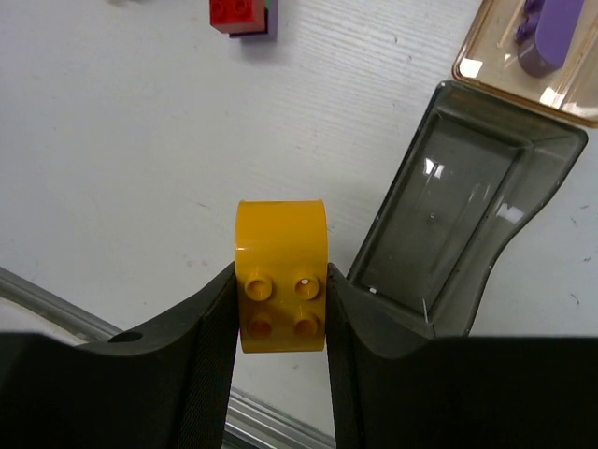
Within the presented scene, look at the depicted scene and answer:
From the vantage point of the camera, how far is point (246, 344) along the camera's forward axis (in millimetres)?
136

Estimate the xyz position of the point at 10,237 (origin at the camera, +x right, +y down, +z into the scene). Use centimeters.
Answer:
(-30.7, 0.8, 38.5)

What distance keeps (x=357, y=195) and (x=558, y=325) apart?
0.174 m

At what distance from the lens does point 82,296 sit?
37.5 cm

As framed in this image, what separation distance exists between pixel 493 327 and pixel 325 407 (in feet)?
0.522

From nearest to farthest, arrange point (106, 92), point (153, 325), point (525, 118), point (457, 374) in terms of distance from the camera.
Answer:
point (457, 374), point (153, 325), point (525, 118), point (106, 92)

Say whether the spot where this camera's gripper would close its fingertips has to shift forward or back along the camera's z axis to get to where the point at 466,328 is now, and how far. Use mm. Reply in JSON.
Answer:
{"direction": "forward", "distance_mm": 70}

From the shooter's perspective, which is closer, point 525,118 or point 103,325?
point 525,118

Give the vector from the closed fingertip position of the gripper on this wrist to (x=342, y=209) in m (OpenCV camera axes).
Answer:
(0.040, -0.033, 0.138)

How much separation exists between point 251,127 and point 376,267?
0.487ft

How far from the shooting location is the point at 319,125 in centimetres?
28.0

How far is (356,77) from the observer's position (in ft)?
0.873

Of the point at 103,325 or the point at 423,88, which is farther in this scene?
the point at 103,325

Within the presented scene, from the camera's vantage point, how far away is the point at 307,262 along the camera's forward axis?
12.6cm

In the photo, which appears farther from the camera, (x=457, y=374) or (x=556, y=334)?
(x=556, y=334)

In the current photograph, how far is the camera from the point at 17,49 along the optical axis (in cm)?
33.7

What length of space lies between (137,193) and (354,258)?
0.669 ft

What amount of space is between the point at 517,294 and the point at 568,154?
0.119 meters

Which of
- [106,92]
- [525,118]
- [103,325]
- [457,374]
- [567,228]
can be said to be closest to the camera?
[457,374]

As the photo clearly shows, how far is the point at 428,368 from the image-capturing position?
0.038 m

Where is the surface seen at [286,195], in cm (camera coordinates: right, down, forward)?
(-1.0, -2.8, 29.7)

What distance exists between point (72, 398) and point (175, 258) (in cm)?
30.7

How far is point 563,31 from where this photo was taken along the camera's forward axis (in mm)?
200

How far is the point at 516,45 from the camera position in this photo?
0.236 meters

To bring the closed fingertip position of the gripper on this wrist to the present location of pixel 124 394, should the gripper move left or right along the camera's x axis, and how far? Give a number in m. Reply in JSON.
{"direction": "left", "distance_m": 0.019}

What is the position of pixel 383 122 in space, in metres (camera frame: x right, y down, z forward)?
(0.062, -0.079, 0.267)

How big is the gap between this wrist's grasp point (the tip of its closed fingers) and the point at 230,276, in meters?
0.029
